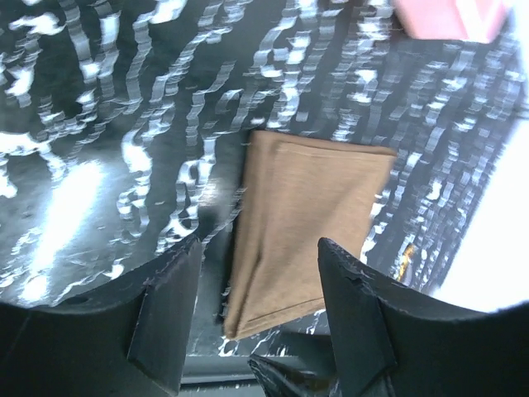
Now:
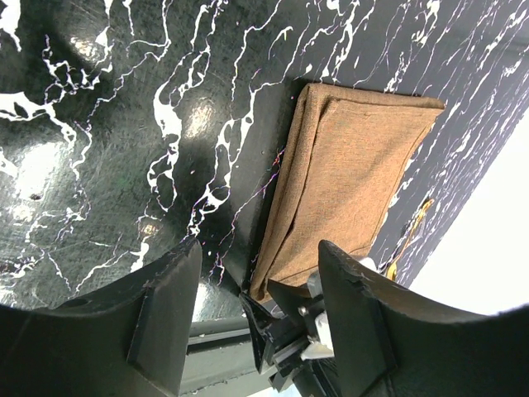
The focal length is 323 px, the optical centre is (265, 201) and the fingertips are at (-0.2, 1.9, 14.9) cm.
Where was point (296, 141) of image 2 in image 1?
[253, 179]
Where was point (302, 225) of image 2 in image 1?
[272, 259]
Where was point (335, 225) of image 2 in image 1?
[306, 261]
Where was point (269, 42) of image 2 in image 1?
[222, 101]
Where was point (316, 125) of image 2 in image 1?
[267, 163]
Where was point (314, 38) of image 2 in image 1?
[263, 98]
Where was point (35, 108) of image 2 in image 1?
[32, 146]
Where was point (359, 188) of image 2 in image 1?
[325, 227]
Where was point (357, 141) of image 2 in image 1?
[313, 181]
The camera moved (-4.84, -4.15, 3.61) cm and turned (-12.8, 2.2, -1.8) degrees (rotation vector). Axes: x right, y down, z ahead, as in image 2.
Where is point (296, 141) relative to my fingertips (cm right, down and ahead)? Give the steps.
Match in image 1: (253, 179)
Lens distortion: small
With the camera's turn undone = (253, 179) rotated by (12.8, -2.2, 1.8) degrees = (242, 103)
Disparity in x = 242 - 296 = -54 px
Pixels from centre = 242 - 265 = -23 px
Depth = (focal length · move right - pixels from centre · move ahead) / disparity = (323 · (-4.84) - (-23) · 3.61) / (-54) = (-1563.32 - (-83.03)) / (-54) = -1480.29 / (-54) = 27.4 cm
Right of the camera = (x - centre x) · depth / focal length = (296 - 265) · 27.4 / 323 = 2.6 cm
Down from the camera = (y - centre y) · depth / focal length = (141 - 201) · 27.4 / 323 = -5.1 cm
Offset = (right, down, depth) - fingertips = (2.6, -5.1, 27.4) - (-0.2, 1.9, 14.9) = (2.8, -7.0, 12.5) cm
Would closing now pinch that exact spot? no
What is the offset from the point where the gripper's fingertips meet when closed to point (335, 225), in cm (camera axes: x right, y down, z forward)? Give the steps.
Match in image 1: (306, 261)
Lens distortion: small
With the camera's turn undone = (306, 261) rotated by (12.8, -2.2, 1.8) degrees = (292, 189)
Disparity in x = 292 - 335 = -43 px
Pixels from centre = 292 - 265 = 27 px
Depth = (focal length · move right - pixels from centre · move ahead) / disparity = (323 · (-4.84) - 27 · 3.61) / (-43) = (-1563.32 - 97.47) / (-43) = -1660.79 / (-43) = 38.6 cm
Right of the camera = (x - centre x) · depth / focal length = (335 - 265) · 38.6 / 323 = 8.4 cm
Down from the camera = (y - centre y) · depth / focal length = (225 - 201) · 38.6 / 323 = 2.9 cm
Offset = (right, down, depth) - fingertips = (8.4, 2.9, 38.6) - (-0.2, 1.9, 14.9) = (8.6, 1.0, 23.7) cm
Would closing now pinch that exact spot? no
